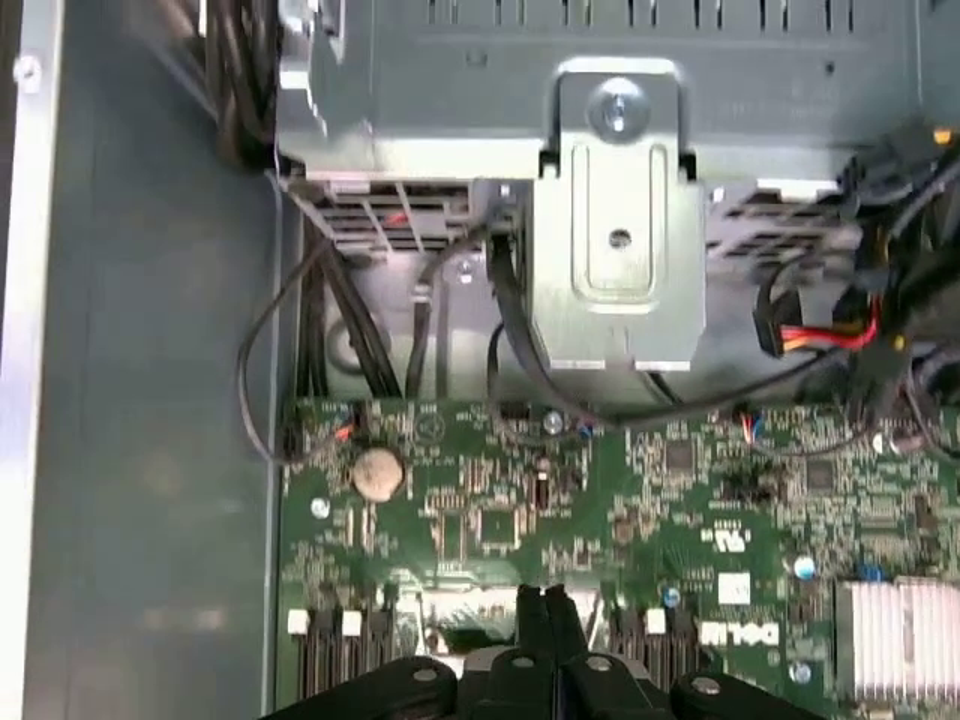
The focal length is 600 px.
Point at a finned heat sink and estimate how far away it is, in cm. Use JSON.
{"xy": [900, 642], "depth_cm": 23.5}
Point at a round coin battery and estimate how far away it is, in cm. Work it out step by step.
Location: (377, 474)
Opposite edges: (359, 492), (395, 456)
Apparent size = √((395 - 359)² + (492 - 456)²) = 51 px
Real size ≈ 2.1 cm
Distance = focal length · real size / apparent size = 600 · 2.1 / 51 = 24.7 cm
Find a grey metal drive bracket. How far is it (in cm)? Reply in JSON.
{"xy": [618, 224], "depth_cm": 16.6}
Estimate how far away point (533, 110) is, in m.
0.167
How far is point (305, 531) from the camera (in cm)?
24.4
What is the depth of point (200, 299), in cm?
17.5
